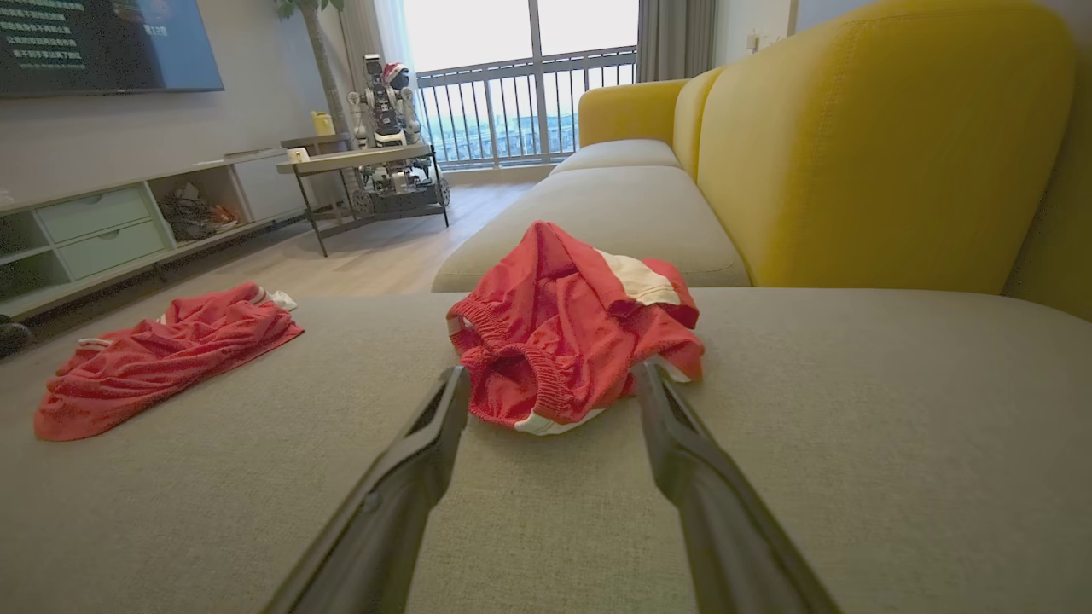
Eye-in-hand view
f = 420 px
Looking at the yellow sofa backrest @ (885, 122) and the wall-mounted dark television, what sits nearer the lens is the yellow sofa backrest.
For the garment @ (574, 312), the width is 19.3 cm.
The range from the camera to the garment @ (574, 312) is 33.3 cm.
